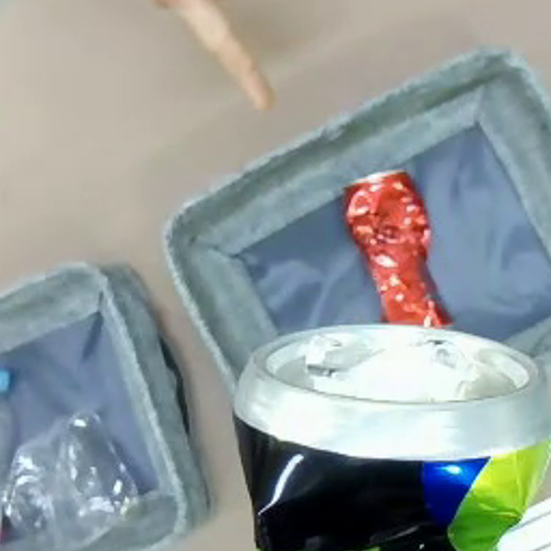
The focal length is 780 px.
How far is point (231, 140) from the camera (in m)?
0.602
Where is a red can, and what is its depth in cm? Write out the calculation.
Position in the image: (386, 209)
Endpoints: (369, 263), (428, 243)
Apparent size = sqrt((428 - 369)^2 + (263 - 243)^2) = 62 px
True size: about 4.6 cm
Distance from the camera = focal length * true size / apparent size = 780 * 4.6 / 62 = 57.9 cm
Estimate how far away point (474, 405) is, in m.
0.103
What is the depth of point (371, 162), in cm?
58.2
